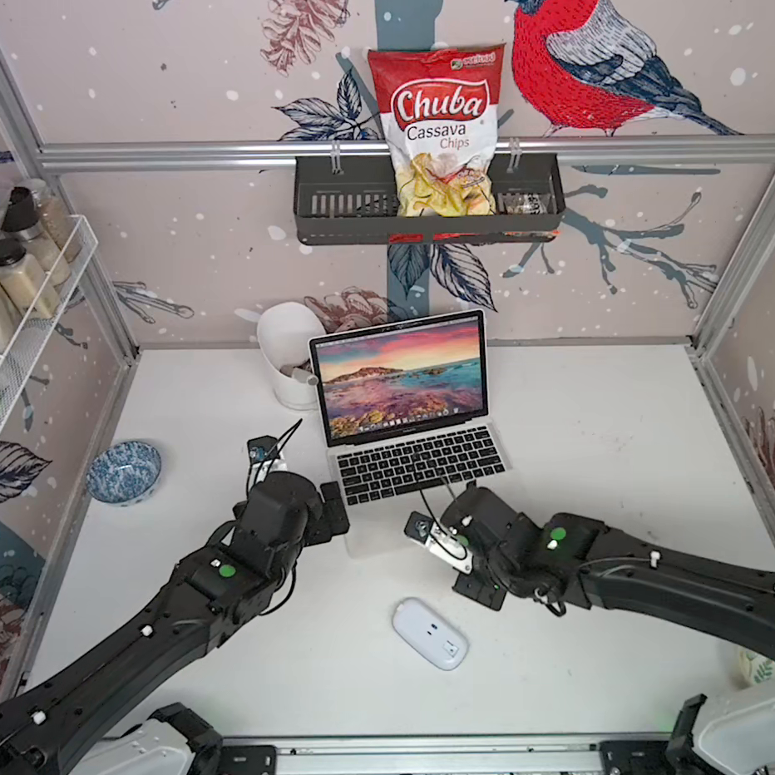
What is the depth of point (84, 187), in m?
1.005
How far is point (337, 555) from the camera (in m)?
0.945
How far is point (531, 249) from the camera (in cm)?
114.5
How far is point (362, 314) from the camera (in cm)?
124.3
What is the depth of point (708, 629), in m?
0.502
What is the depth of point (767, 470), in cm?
108.4
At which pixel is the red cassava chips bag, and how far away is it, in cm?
(442, 130), 84.1 cm
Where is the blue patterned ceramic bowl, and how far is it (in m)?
(125, 472), 1.033 m
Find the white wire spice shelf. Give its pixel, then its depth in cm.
(20, 254), 76.7 cm
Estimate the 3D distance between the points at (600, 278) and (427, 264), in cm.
34.8
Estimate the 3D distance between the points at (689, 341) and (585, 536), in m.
0.851
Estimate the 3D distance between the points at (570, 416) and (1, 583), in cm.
95.8
